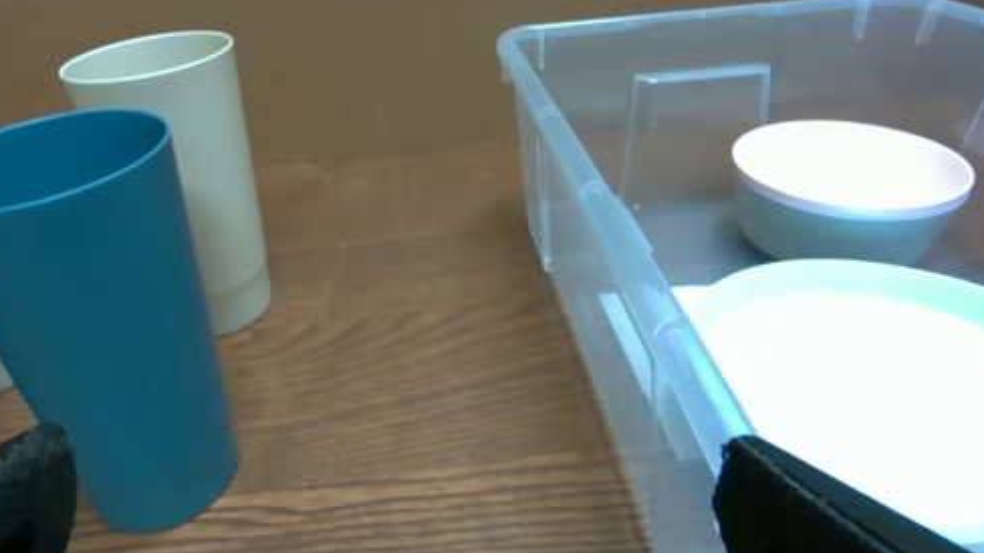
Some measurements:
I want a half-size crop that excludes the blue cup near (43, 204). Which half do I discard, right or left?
left
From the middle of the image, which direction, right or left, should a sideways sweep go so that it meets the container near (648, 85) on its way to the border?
right
